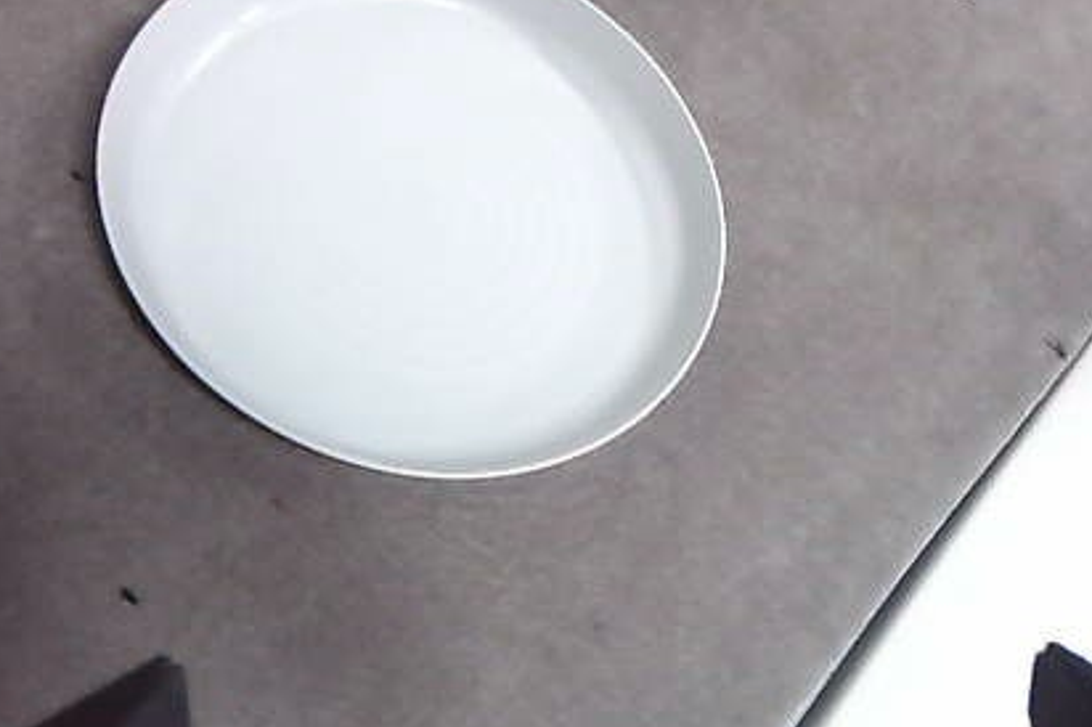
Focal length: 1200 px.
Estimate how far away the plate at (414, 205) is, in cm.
34.8
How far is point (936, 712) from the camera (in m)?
0.37
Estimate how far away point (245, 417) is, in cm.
33.2
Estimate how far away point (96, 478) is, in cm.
31.3
